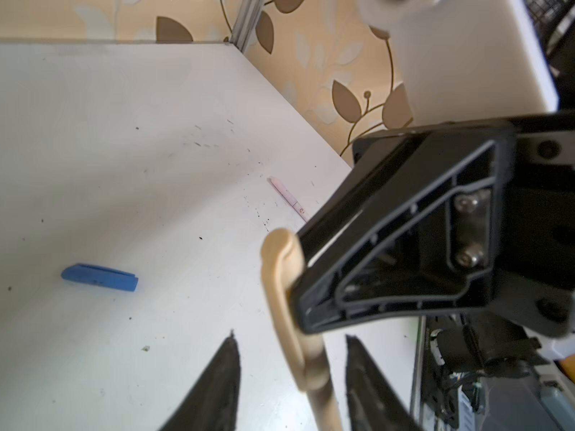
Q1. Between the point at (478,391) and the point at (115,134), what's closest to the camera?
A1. the point at (115,134)

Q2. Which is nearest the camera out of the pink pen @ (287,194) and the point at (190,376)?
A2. the point at (190,376)

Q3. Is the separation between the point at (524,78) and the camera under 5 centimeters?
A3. nope

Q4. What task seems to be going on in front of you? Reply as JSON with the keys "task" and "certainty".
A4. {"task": "a robot gripper is handling a thin, pale stick-like object above a white table", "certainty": "medium"}

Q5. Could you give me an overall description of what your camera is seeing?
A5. A black robotic gripper is near a thin beige stick above a white tabletop marked with small dark specks. A small blue object and a slim pink one lie on the table, and two dark fingertips show at the bottom edge of the view. Behind the table is cream wallpaper with a leaf pattern, and some dark equipment and cables are visible on the right.

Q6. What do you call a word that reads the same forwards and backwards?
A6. A word that reads the same in both directions is called a palindrome.

